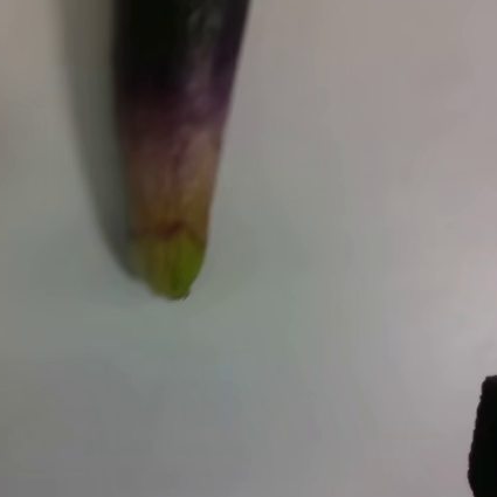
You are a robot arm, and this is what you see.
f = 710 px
What is the projected distance from the fingertips to the eggplant seen at [179, 38] along the approach direction? Tell me briefly. Answer: 120 millimetres from the fingertips.
